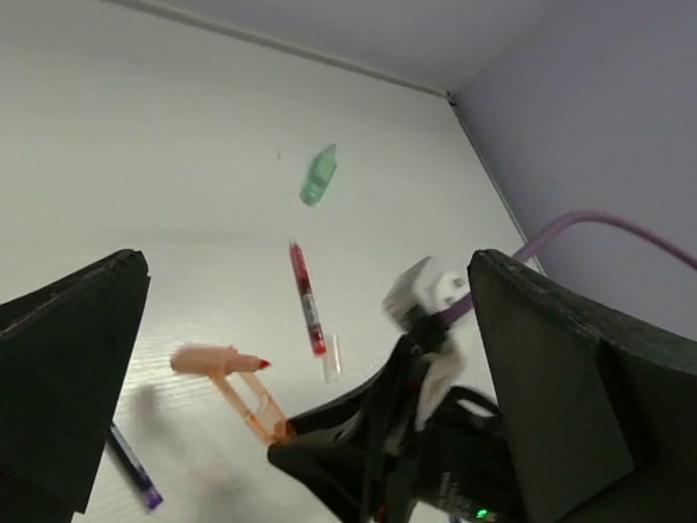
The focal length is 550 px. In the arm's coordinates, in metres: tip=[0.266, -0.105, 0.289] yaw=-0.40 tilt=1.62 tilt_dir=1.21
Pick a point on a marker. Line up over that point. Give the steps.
Marker: at (303, 283)
Going straight down, the gripper lands at: (39, 495)
Offset right in the image ≈ 0.174 m
Offset up in the image ≈ 0.215 m
Image right, in the arm's axes = (cos(yaw), sin(yaw)) = (cos(-0.40), sin(-0.40)) = (0.921, -0.389)
Image up, in the arm's axes = (-sin(yaw), cos(yaw)) = (0.389, 0.921)
Move = offset right × image right + offset up × image up = 0.174 × (0.921, -0.389) + 0.215 × (0.389, 0.921) = (0.244, 0.130) m
Goal = tip + move = (0.266, -0.105) + (0.244, 0.130) = (0.510, 0.025) m
Length of the move = √(0.244² + 0.130²) = 0.276 m
Lined up to begin with (within 0.02 m)? 0.276 ≥ 0.02, so no
